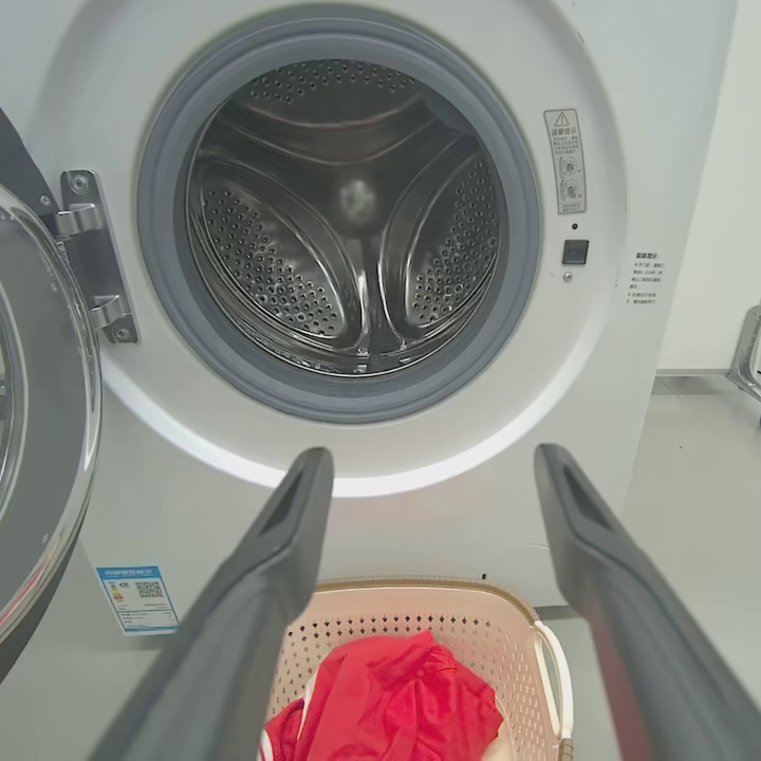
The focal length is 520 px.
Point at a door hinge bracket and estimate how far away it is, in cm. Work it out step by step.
Location: (82, 223)
Endpoints: (69, 170), (112, 341)
Size in pixels = √((112 - 69)² + (341 - 170)²) = 176 px
True size ≈ 14.2 cm
Depth = focal length · true size / size in pixels = 520 · 14.2 / 176 = 42.0 cm
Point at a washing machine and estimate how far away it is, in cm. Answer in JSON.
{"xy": [177, 239], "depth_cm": 43.5}
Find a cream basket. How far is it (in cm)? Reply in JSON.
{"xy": [482, 622], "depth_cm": 55.4}
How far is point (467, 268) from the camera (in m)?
0.47
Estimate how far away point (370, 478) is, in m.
0.56
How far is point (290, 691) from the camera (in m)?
0.56
